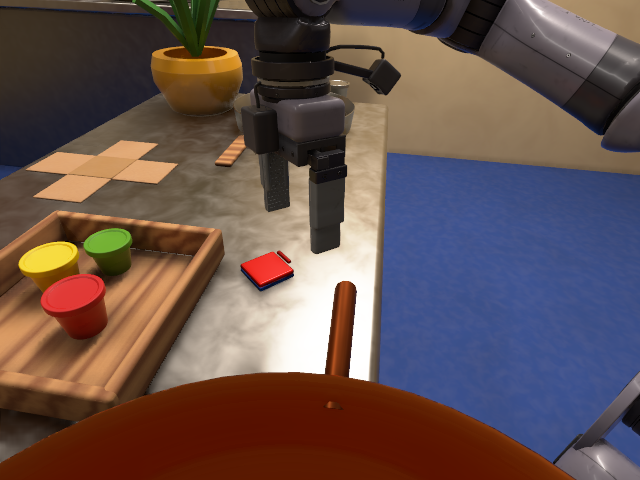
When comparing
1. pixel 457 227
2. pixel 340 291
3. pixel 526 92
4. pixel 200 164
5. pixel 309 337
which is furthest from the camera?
pixel 526 92

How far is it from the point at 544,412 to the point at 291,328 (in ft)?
3.92

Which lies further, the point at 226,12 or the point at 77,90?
the point at 77,90

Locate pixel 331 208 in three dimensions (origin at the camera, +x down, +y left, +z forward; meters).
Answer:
(-0.028, -0.010, 0.344)

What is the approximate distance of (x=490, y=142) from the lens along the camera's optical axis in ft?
9.46

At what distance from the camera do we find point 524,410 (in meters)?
1.29

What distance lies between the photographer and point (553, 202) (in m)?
2.47

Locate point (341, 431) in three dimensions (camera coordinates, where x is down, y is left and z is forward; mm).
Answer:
(134, -15, 273)

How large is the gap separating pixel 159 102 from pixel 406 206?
1538 millimetres

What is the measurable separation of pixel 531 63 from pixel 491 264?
65.53 inches

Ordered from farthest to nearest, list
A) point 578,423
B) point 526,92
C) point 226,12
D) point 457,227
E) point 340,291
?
point 526,92
point 457,227
point 226,12
point 578,423
point 340,291

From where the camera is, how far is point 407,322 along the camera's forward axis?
1594 mm

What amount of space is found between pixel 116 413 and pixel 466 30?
1.676 feet

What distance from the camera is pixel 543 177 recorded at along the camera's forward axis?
2.77 metres

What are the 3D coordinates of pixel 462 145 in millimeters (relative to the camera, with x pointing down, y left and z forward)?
(-709, -1070, 2928)

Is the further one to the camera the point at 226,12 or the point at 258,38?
the point at 226,12

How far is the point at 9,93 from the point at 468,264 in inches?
109.65

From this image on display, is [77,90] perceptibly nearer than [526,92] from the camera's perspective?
Yes

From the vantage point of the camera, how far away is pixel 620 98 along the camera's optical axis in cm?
36.3

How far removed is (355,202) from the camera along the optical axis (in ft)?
2.54

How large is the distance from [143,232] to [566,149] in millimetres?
3109

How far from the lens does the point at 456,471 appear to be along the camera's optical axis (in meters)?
0.25

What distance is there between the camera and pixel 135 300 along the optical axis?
1.706ft
